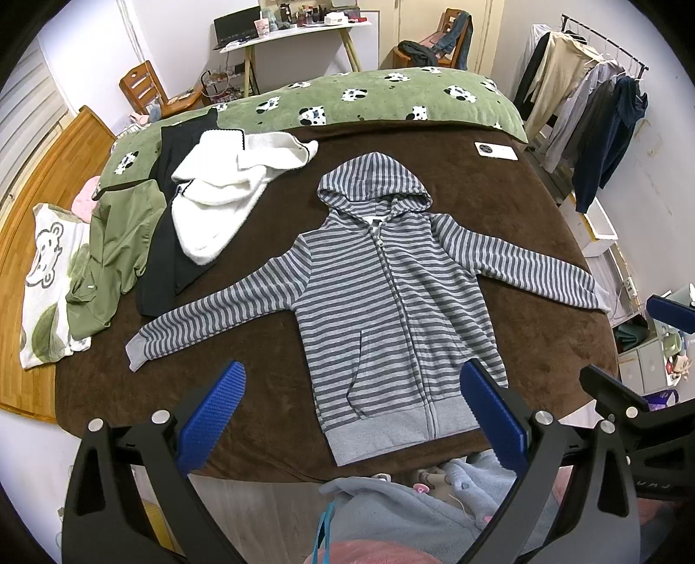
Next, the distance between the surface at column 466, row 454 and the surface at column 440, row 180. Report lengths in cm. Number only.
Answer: 73.9
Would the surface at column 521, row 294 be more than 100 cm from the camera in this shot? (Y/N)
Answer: N.
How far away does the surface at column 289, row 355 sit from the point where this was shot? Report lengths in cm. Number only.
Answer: 54.1
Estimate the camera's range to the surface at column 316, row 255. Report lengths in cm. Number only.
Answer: 63.4
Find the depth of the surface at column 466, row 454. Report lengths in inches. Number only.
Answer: 17.0
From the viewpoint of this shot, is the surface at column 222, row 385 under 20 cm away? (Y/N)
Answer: Y.
